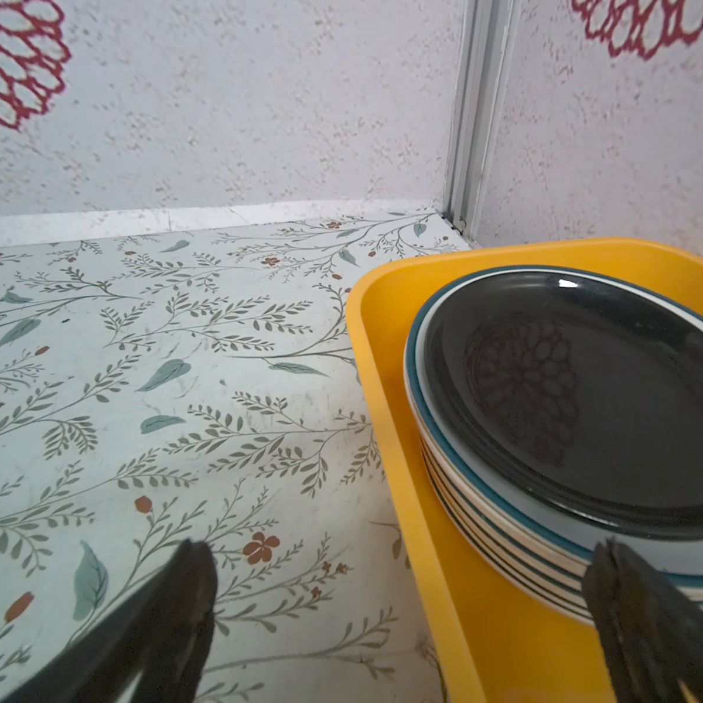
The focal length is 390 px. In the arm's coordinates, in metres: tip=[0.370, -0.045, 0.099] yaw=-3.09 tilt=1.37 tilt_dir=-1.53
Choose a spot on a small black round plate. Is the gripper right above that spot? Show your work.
Small black round plate: pixel (588, 391)
Going straight down, the gripper lands at: (398, 680)
Offset right in the image ≈ 0.085 m
Offset up in the image ≈ 0.085 m
Image right, in the arm's axes = (cos(yaw), sin(yaw)) = (cos(-3.09), sin(-3.09)) = (-0.999, -0.052)
Image up, in the arm's axes = (-sin(yaw), cos(yaw)) = (0.052, -0.999)
Move = offset right · image right + offset up · image up = 0.085 · (-0.999, -0.052) + 0.085 · (0.052, -0.999) = (-0.080, -0.089) m
Goal = tip + move = (0.370, -0.045) + (-0.080, -0.089) = (0.290, -0.134) m
Length of the move = √((-0.080)² + (-0.089)²) = 0.120 m
Lined up (within 0.02 m)? 0.120 ≥ 0.02, so no
